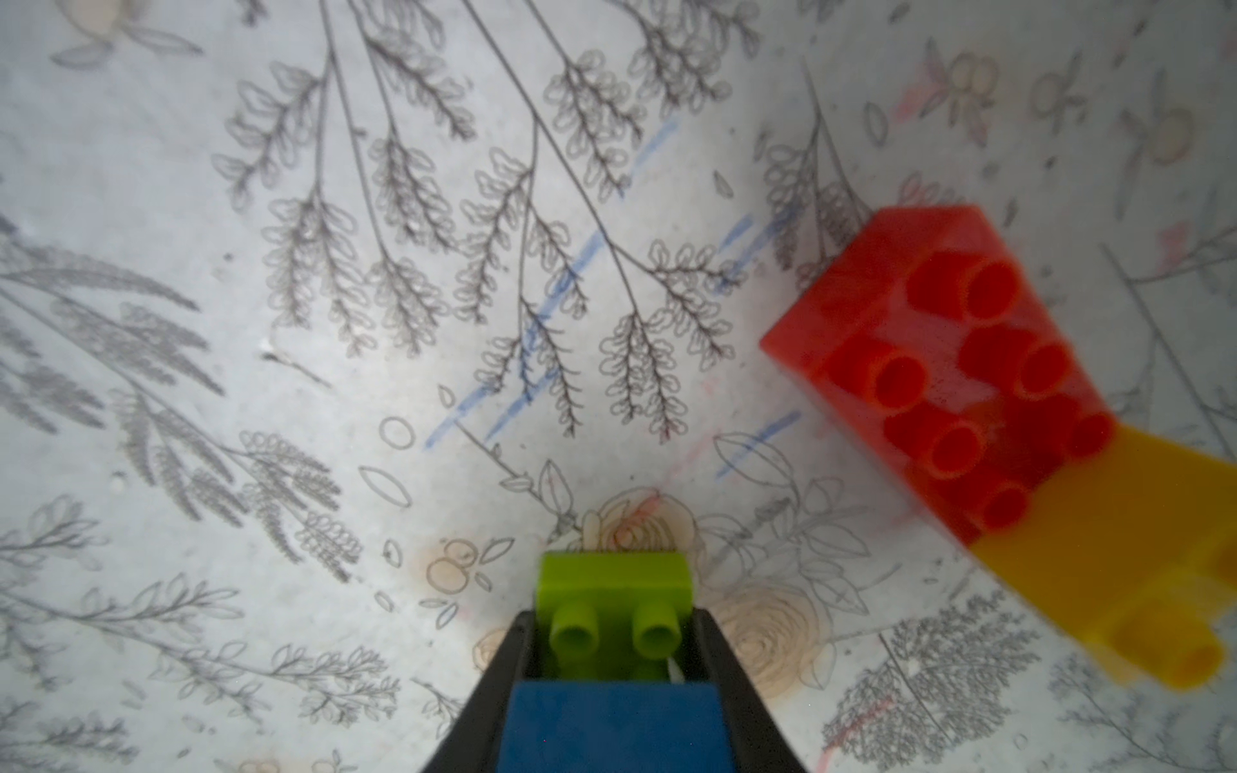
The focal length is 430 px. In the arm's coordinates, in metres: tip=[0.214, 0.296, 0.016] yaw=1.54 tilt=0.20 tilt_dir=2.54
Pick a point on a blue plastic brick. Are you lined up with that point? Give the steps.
Blue plastic brick: at (605, 719)
Going straight down, the gripper lands at: (615, 633)
Offset right in the image ≈ -0.004 m
Offset up in the image ≈ 0.014 m (as if seen from straight overhead; perspective puts the point's pixel below the landing spot)
Image right, in the arm's axes = (cos(yaw), sin(yaw)) = (cos(1.54), sin(1.54)) = (0.031, 1.000)
Image up, in the arm's axes = (-sin(yaw), cos(yaw)) = (-1.000, 0.031)
Move = offset right × image right + offset up × image up = -0.004 × (0.031, 1.000) + 0.014 × (-1.000, 0.031) = (-0.014, -0.004) m
Target = tip + move = (0.214, 0.296) + (-0.014, -0.004) = (0.200, 0.292) m
Distance to move = √((-0.014)² + (-0.004)²) = 0.015 m
Lined up (within 0.02 m)? 0.015 < 0.02, so yes
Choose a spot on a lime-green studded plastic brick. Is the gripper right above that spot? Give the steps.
Lime-green studded plastic brick: at (615, 587)
Going straight down, the gripper lands at: (615, 633)
Offset right in the image ≈ 0.000 m
Offset up in the image ≈ 0.016 m
Image right, in the arm's axes = (cos(yaw), sin(yaw)) = (cos(1.54), sin(1.54)) = (0.031, 1.000)
Image up, in the arm's axes = (-sin(yaw), cos(yaw)) = (-1.000, 0.031)
Move = offset right × image right + offset up × image up = 0.000 × (0.031, 1.000) + 0.016 × (-1.000, 0.031) = (-0.016, 0.000) m
Target = tip + move = (0.214, 0.296) + (-0.016, 0.000) = (0.198, 0.296) m
Distance to move = √((-0.016)² + 0.000²) = 0.016 m
Lined up (within 0.02 m)? 0.016 < 0.02, so yes
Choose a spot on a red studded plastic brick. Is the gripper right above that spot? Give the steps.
Red studded plastic brick: at (937, 360)
Going straight down, the gripper lands at: (615, 633)
Offset right in the image ≈ 0.047 m
Offset up in the image ≈ 0.061 m
Image right, in the arm's axes = (cos(yaw), sin(yaw)) = (cos(1.54), sin(1.54)) = (0.031, 1.000)
Image up, in the arm's axes = (-sin(yaw), cos(yaw)) = (-1.000, 0.031)
Move = offset right × image right + offset up × image up = 0.047 × (0.031, 1.000) + 0.061 × (-1.000, 0.031) = (-0.060, 0.049) m
Target = tip + move = (0.214, 0.296) + (-0.060, 0.049) = (0.154, 0.345) m
Distance to move = √((-0.060)² + 0.049²) = 0.077 m
Lined up (within 0.02 m)? 0.077 ≥ 0.02, so no
